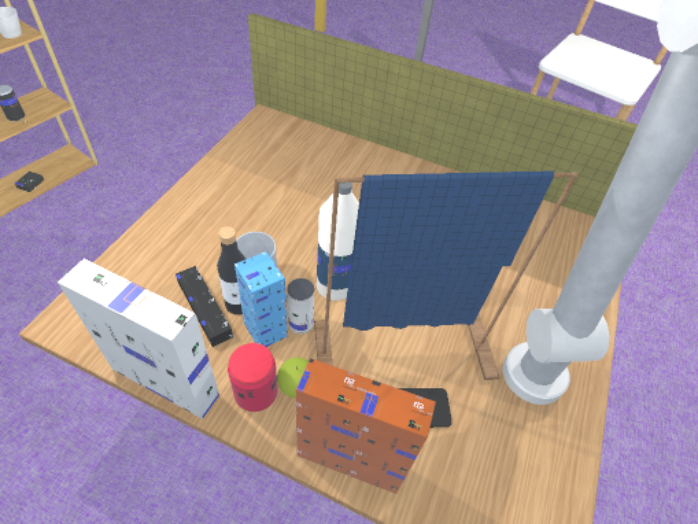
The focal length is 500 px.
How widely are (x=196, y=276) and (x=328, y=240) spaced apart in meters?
0.323

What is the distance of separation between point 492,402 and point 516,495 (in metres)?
0.172

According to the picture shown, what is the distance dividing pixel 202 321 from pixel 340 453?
0.400 meters

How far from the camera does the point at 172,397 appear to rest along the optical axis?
0.913 metres

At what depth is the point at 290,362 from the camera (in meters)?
0.938

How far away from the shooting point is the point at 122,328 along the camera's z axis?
762mm

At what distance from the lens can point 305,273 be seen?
1158mm

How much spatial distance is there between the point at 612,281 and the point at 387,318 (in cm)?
39.4

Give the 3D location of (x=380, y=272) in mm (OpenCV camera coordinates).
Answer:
(52, 18, 840)

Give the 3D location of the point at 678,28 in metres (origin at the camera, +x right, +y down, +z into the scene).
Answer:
(0.370, -0.263, 0.565)

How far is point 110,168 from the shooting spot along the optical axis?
2254 millimetres

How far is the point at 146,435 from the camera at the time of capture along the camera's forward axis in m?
1.516

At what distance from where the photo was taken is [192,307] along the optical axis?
1.050m

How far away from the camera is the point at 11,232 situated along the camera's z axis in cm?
197.5

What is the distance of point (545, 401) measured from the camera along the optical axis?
0.979 metres

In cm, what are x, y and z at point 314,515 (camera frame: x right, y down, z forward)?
(-9.9, 72.0, 141.5)

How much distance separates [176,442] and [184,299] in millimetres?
652

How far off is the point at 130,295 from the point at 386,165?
0.872 meters
